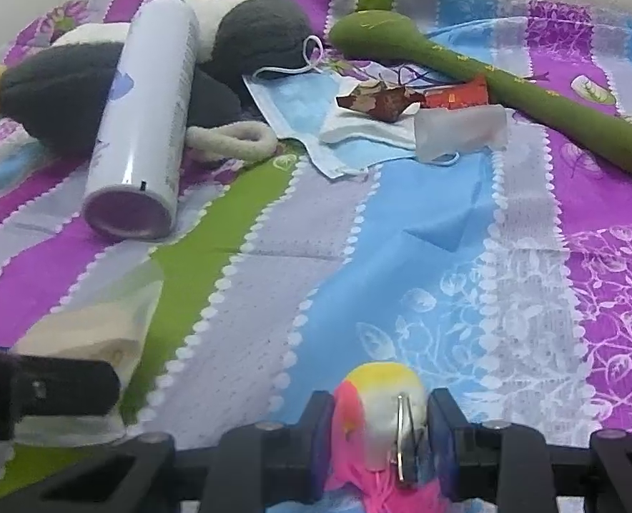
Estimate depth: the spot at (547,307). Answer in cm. 21.6 centimeters
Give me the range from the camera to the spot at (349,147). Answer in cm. 37.6 centimeters
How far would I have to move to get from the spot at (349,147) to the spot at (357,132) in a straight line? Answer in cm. 1.4 centimeters
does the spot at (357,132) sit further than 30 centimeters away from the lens yes
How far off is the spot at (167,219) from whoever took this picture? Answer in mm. 319 millimeters
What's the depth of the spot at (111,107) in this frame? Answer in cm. 33.3 centimeters
